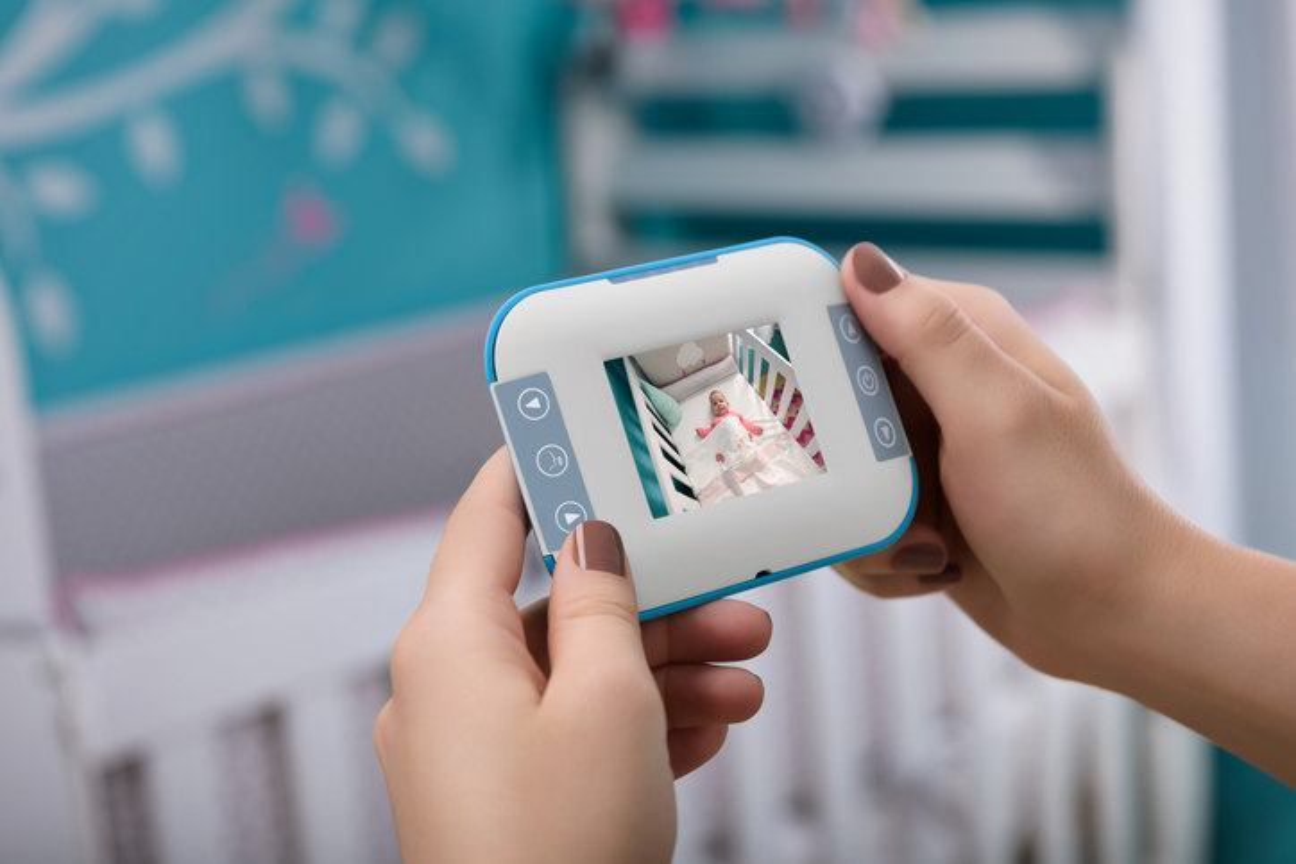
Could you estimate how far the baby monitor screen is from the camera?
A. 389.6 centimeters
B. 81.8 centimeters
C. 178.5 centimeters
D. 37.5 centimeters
D
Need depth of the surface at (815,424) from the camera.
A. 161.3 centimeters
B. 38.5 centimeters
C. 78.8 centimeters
B
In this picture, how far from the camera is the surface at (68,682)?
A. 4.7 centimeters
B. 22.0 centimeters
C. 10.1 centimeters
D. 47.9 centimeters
D
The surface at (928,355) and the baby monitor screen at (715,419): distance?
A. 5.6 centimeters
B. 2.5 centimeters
A
